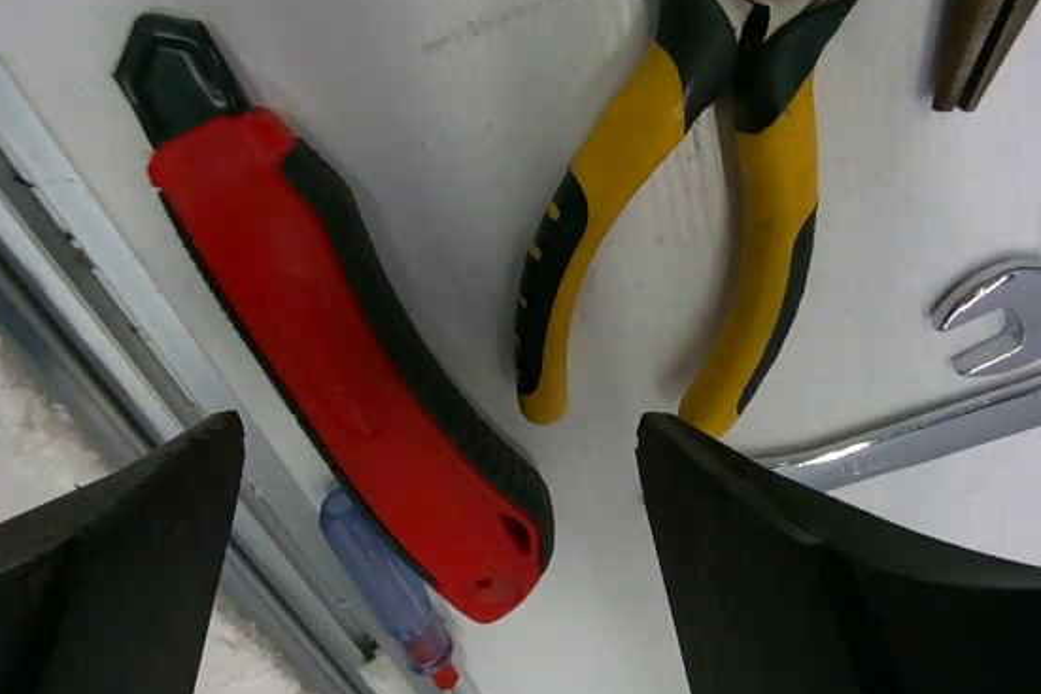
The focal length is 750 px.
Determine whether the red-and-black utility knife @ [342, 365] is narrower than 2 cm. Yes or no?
No

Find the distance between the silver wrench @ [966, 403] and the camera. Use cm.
It's roughly 18.4 cm from the lens.

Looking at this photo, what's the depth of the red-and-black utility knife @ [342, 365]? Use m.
I'd estimate 0.152 m.

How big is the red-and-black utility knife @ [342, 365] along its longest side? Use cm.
Estimated 15.7 cm.

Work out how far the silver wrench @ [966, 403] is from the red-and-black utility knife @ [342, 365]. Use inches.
The distance is about 6.1 in.

